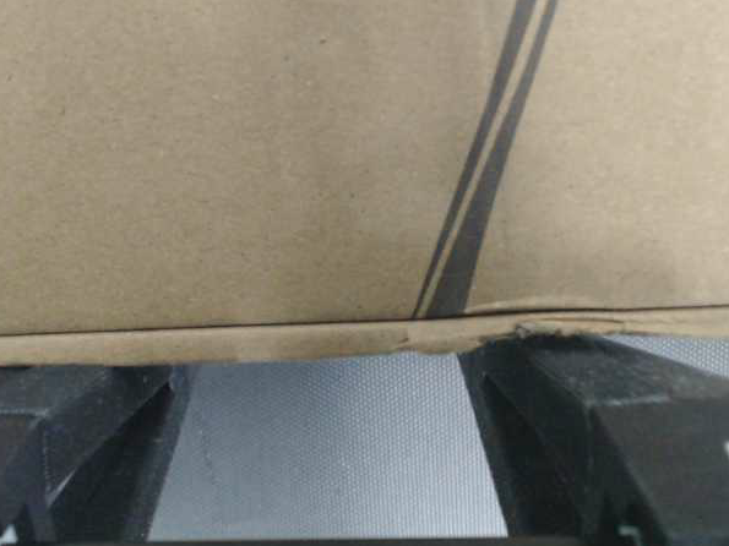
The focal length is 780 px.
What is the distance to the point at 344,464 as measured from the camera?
0.150m

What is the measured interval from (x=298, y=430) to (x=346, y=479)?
1.3 centimetres

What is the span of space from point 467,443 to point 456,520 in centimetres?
2.0

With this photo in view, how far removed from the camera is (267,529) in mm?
152

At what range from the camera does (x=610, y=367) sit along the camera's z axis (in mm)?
98

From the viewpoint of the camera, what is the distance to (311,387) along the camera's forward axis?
14.9 cm

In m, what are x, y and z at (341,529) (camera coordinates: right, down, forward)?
(-0.005, 0.050, 0.152)

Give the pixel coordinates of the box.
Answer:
(336, 147)

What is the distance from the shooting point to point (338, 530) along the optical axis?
0.152 metres

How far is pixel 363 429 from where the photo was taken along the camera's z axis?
0.150 metres

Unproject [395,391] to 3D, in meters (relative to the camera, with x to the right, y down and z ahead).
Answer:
(0.006, 0.023, 0.149)

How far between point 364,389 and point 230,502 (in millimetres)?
34

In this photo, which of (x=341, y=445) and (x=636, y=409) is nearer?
(x=636, y=409)

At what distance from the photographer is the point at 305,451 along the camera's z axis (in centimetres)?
15.0

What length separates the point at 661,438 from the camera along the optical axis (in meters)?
0.081

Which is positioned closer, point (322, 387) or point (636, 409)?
point (636, 409)
